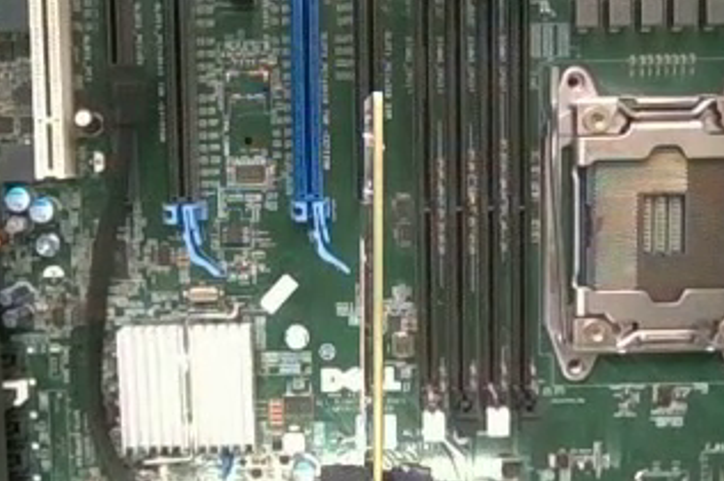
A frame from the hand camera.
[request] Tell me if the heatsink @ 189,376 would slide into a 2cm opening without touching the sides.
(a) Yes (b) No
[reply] b
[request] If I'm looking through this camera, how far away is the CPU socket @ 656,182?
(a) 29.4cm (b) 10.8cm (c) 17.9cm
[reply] a
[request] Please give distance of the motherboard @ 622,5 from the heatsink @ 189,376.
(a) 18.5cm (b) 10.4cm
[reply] a
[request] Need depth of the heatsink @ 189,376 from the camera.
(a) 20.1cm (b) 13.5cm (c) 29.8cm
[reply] c
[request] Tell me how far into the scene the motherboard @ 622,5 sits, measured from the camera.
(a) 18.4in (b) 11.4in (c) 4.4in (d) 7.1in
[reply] b
